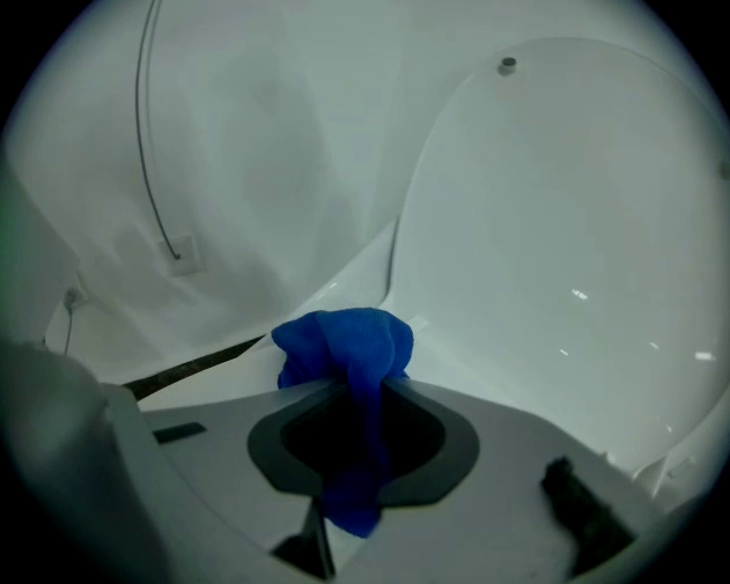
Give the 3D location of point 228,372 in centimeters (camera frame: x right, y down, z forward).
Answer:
(-10.1, 6.0, 10.3)

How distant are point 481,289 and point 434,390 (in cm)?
8.8

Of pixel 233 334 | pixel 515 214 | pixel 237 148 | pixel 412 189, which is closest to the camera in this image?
pixel 515 214

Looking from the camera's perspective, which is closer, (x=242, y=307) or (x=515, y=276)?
(x=515, y=276)

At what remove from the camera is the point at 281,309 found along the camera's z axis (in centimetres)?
59.0

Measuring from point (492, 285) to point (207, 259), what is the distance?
559mm

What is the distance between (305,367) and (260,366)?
0.132ft

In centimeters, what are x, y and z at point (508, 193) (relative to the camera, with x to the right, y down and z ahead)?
(10.9, -7.5, 10.0)

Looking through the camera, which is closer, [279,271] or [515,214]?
[515,214]

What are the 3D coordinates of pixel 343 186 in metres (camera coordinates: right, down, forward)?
(-0.070, -0.338, 0.508)

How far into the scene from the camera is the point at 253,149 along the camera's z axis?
0.973 feet

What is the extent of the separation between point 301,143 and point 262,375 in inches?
20.33

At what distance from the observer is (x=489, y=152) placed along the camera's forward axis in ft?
0.33

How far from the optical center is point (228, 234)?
36.4 cm

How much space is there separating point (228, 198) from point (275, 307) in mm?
370

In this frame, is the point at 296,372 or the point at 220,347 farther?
the point at 220,347

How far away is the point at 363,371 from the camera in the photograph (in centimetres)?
9.5

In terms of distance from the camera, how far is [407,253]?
0.16m

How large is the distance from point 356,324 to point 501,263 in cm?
11.7

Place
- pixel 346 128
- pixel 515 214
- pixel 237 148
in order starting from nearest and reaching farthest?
1. pixel 515 214
2. pixel 237 148
3. pixel 346 128

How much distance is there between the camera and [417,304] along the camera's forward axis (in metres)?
0.16

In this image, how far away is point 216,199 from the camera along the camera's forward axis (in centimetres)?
30.4

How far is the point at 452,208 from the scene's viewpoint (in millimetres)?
128
